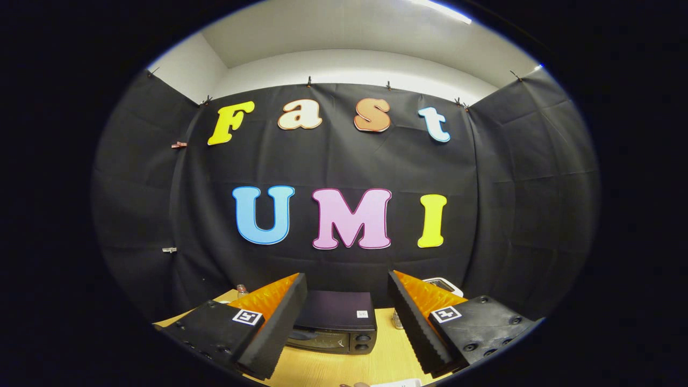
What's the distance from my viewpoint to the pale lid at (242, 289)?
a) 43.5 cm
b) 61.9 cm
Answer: b)
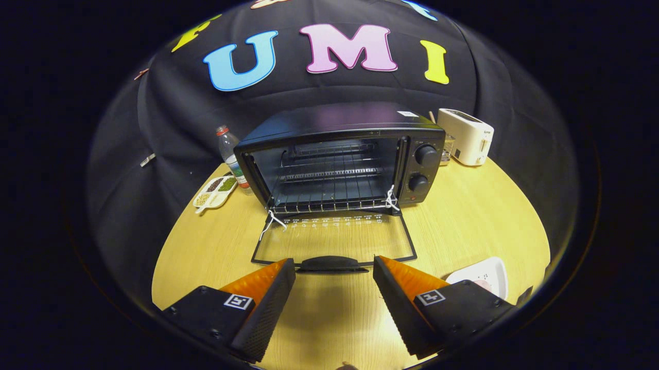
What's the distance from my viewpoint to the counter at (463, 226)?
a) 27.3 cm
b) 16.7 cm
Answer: a)
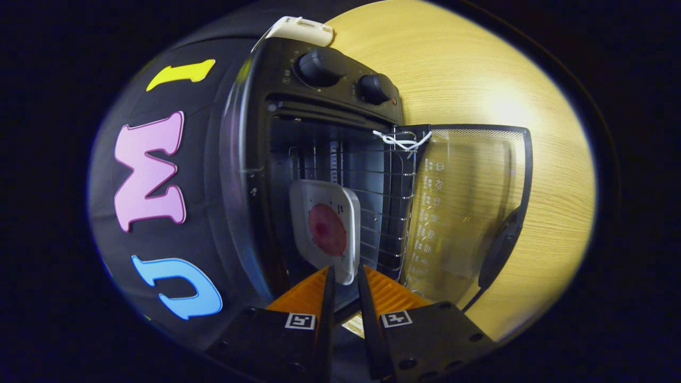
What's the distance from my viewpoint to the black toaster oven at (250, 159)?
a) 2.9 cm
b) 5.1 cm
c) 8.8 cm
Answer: c)
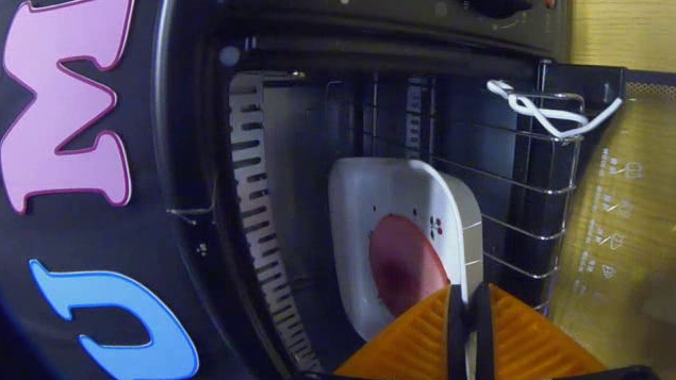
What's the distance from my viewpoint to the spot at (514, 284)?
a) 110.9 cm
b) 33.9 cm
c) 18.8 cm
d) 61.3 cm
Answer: c)
